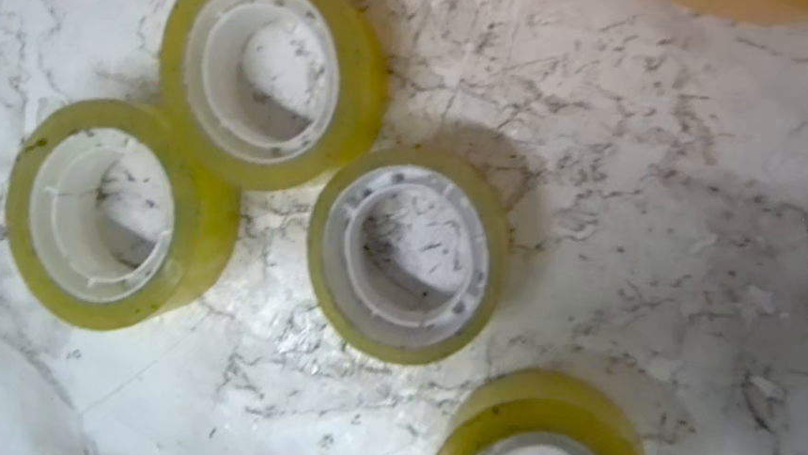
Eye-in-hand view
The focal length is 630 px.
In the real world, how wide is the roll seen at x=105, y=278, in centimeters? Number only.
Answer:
4.8
